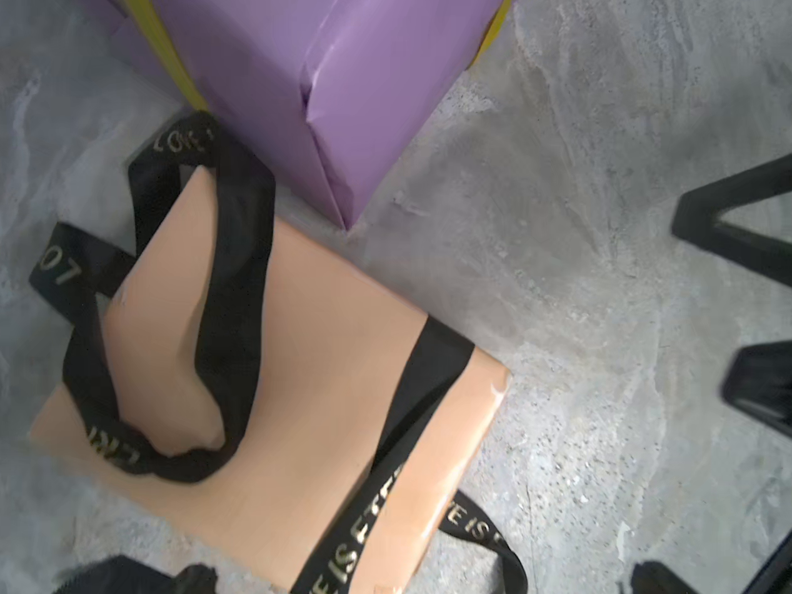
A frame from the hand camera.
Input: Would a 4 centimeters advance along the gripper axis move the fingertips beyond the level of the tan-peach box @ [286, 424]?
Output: nope
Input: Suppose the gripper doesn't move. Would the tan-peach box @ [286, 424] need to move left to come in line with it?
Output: nope
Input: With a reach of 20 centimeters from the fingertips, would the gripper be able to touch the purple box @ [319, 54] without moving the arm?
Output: yep
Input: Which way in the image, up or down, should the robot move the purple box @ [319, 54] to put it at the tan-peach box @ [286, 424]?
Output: down
